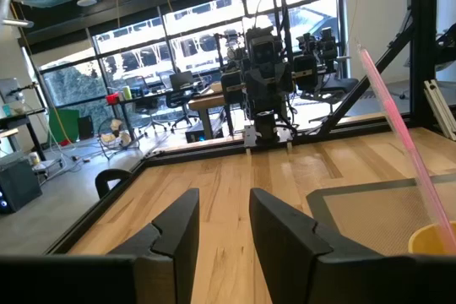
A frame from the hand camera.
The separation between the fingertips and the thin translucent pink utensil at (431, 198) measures 165 mm.
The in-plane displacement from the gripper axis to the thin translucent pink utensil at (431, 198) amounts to 147 mm right and 36 mm down.
